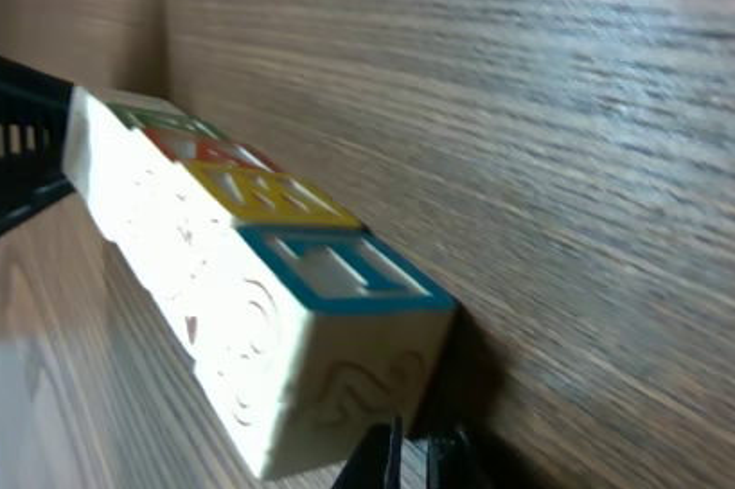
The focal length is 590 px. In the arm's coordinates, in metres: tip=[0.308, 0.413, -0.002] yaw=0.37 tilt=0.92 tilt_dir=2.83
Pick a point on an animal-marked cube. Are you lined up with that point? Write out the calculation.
Animal-marked cube: pixel (320, 324)
Where the gripper would land if lowered straight down: (449, 441)
Gap right in the image ≈ 0.003 m
Gap up in the image ≈ 0.020 m
Image right, in the arm's axes = (cos(yaw), sin(yaw)) = (cos(0.37), sin(0.37)) = (0.932, 0.362)
Image up, in the arm's axes = (-sin(yaw), cos(yaw)) = (-0.362, 0.932)
Move = gap right × image right + gap up × image up = 0.003 × (0.932, 0.362) + 0.020 × (-0.362, 0.932) = (-0.004, 0.020) m
Goal = tip + move = (0.308, 0.413) + (-0.004, 0.020) = (0.304, 0.433) m
Distance to move = √((-0.004)² + 0.020²) = 0.02040 m
Lined up (within 0.02 m)? 0.02040 ≥ 0.02, so no
